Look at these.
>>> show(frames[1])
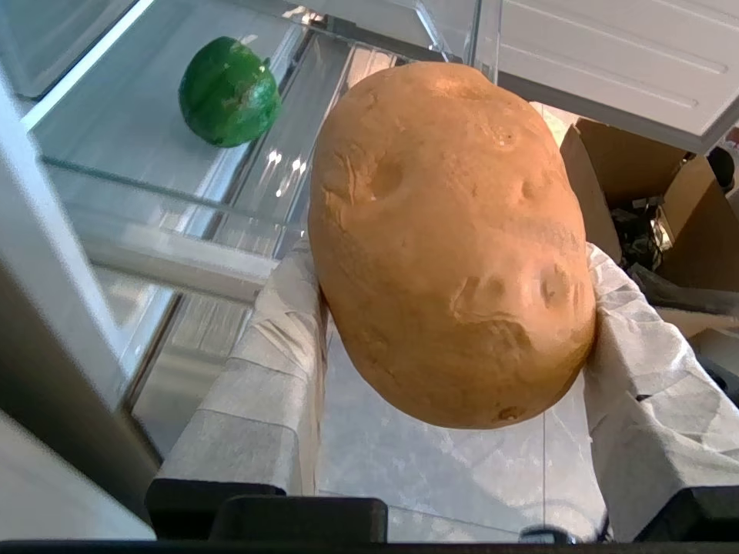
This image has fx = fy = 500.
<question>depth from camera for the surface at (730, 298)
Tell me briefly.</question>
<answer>That's 1.13 metres.</answer>
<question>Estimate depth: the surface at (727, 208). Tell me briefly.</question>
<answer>Somewhere near 1.21 metres.</answer>
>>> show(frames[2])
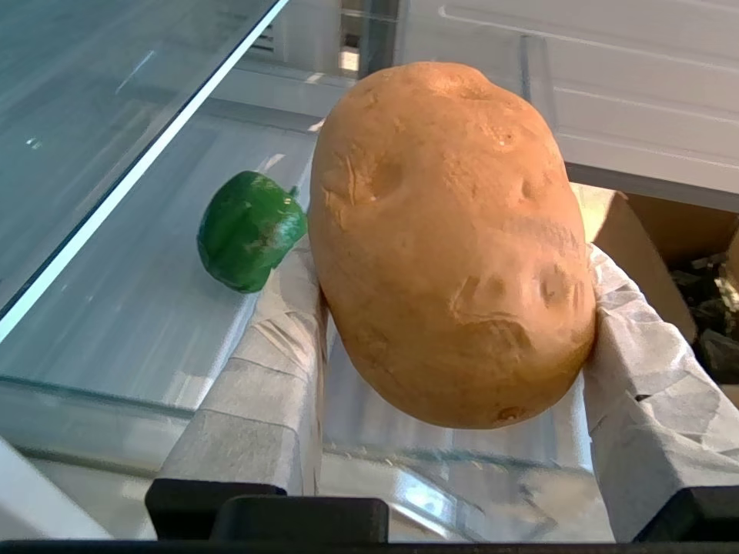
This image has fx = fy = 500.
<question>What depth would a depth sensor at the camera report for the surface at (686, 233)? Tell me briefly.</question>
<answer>It's 1.26 metres away.</answer>
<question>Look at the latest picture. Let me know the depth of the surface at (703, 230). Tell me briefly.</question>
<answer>The depth is 1.24 metres.</answer>
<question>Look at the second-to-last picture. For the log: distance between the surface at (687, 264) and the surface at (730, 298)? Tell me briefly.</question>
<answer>About 0.17 metres apart.</answer>
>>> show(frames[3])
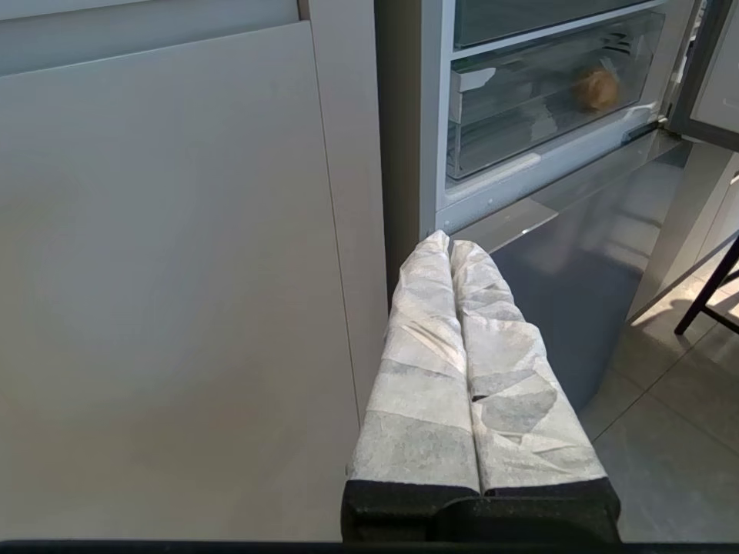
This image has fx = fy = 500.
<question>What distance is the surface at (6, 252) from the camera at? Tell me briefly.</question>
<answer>Approximately 0.38 metres.</answer>
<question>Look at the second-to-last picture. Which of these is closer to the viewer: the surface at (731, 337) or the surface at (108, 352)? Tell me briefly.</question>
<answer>Going with the surface at (108, 352).</answer>
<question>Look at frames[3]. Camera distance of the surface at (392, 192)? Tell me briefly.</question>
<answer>Around 0.61 metres.</answer>
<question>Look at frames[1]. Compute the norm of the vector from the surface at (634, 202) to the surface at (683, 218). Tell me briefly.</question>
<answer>Around 0.14 metres.</answer>
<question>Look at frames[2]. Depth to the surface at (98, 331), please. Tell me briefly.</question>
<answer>Depth: 0.37 metres.</answer>
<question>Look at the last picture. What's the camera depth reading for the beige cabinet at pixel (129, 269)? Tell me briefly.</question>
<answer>The camera is 0.45 metres from the beige cabinet at pixel (129, 269).</answer>
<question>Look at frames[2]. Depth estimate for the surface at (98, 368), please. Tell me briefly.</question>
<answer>Its depth is about 0.35 metres.</answer>
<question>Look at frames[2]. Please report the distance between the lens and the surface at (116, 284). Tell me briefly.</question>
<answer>Roughly 0.39 metres.</answer>
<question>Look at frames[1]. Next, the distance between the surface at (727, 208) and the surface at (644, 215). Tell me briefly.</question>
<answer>approx 0.21 metres</answer>
